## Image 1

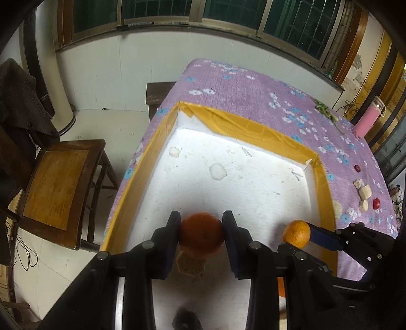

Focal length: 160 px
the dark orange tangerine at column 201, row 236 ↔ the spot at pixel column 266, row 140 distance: 16.6cm
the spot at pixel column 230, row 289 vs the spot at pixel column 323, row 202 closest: the spot at pixel column 230, row 289
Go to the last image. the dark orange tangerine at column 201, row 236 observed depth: 9.6cm
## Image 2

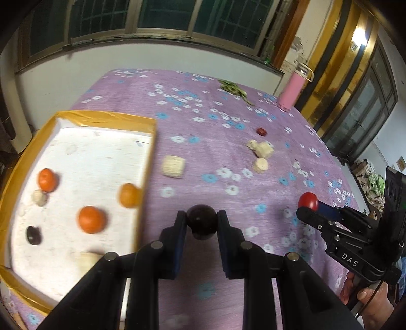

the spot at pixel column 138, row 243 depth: 16.5cm
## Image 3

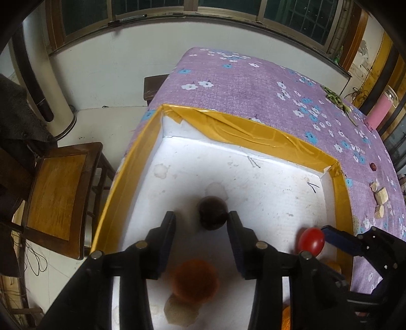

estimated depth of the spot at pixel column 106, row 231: 8.4cm
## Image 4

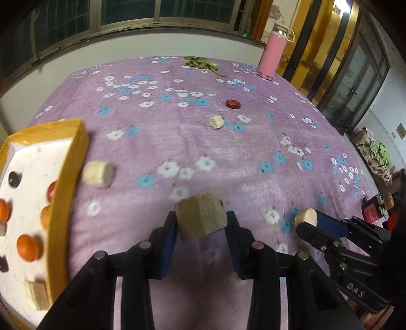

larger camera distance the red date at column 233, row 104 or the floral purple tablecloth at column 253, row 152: the red date
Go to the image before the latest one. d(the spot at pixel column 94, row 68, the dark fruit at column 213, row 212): 152.5cm
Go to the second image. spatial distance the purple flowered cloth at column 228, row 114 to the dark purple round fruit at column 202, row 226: 36.3cm
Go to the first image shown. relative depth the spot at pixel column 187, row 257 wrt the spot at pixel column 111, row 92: -103.3cm
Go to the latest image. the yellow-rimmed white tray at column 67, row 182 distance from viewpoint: 12.8cm
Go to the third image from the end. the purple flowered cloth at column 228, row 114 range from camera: 39.8cm
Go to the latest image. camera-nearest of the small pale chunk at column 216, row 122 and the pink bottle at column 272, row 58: the small pale chunk
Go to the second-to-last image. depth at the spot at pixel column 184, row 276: 8.5cm
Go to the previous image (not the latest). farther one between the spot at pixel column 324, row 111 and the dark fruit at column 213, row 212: the spot at pixel column 324, row 111
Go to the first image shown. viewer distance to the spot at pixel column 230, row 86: 32.3cm
